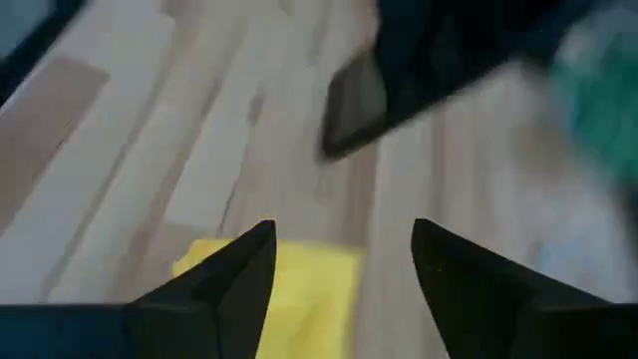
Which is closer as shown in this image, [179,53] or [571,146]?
[179,53]

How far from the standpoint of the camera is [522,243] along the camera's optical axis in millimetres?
382

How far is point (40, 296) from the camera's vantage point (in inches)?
8.25

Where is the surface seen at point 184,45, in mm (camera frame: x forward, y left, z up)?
(330, 136, 139)

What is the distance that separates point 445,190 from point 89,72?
37.5cm

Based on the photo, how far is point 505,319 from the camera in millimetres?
63

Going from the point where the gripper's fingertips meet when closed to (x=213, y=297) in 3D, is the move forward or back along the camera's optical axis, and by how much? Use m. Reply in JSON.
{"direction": "back", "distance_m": 0.051}

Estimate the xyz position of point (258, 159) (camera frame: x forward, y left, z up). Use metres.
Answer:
(0.307, 0.056, 0.020)

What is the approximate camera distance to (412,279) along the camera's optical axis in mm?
311

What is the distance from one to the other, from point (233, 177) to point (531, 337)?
262mm

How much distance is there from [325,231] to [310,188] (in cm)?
4.4

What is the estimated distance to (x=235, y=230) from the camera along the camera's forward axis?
0.892ft

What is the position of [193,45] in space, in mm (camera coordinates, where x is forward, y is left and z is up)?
(333, 128, 140)

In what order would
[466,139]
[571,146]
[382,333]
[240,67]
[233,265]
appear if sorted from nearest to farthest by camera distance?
1. [233,265]
2. [382,333]
3. [240,67]
4. [466,139]
5. [571,146]

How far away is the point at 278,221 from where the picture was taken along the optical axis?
0.29m

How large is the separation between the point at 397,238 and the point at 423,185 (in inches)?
3.03

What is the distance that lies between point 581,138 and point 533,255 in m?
0.22

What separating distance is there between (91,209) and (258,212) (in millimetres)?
126

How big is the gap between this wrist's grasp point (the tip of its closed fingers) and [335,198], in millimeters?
209

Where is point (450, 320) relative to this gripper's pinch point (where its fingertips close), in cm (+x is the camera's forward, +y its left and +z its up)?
(-2.6, -2.4, -1.8)

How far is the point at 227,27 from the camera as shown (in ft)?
1.18

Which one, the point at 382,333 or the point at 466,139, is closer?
the point at 382,333

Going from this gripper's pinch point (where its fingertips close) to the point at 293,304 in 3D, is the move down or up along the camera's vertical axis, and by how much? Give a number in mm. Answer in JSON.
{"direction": "down", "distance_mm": 79}

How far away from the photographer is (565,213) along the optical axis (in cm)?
43.3

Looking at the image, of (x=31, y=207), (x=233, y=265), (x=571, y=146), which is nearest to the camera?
(x=233, y=265)

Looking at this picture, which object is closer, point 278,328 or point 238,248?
point 238,248

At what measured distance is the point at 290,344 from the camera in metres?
0.24
